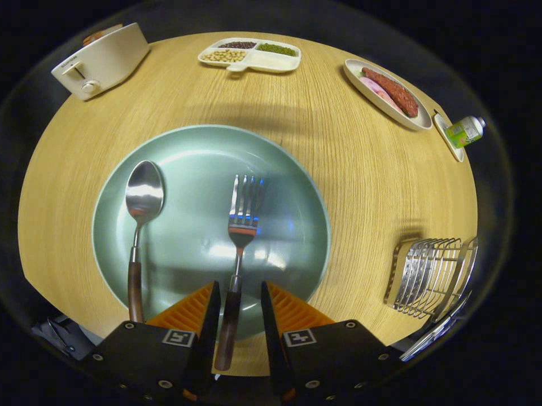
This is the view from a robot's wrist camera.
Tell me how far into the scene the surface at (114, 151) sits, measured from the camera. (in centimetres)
The surface at (114, 151) sits about 15.7 centimetres away.

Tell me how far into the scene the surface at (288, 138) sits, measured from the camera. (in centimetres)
The surface at (288, 138) sits about 18.8 centimetres away.

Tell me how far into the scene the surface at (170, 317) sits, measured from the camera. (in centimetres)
The surface at (170, 317) sits about 7.4 centimetres away.

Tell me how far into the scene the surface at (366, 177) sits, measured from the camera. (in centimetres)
The surface at (366, 177) sits about 19.3 centimetres away.

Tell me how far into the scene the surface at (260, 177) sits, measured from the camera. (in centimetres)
The surface at (260, 177) sits about 16.3 centimetres away.

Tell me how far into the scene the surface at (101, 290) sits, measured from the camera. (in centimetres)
The surface at (101, 290) sits about 12.7 centimetres away.

